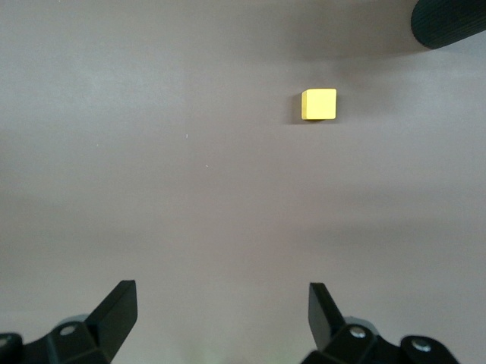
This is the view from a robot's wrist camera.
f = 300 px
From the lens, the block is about 49.1 cm away.
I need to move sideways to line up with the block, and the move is 13.6 cm to the right.
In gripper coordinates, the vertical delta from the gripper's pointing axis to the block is 15.9 cm up.
